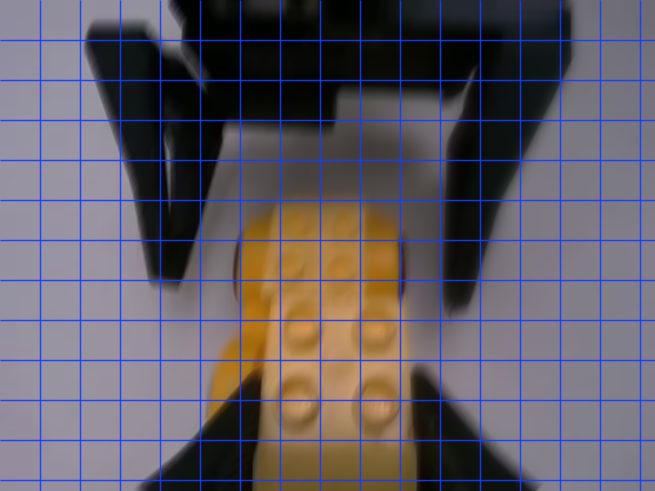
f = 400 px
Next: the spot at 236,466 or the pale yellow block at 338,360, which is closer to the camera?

spot at 236,466

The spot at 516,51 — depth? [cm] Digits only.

10.5

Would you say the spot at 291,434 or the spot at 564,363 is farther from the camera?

spot at 564,363

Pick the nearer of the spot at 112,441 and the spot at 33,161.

spot at 112,441

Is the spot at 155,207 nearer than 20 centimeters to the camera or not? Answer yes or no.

Yes

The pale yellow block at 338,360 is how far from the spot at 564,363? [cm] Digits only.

10.8

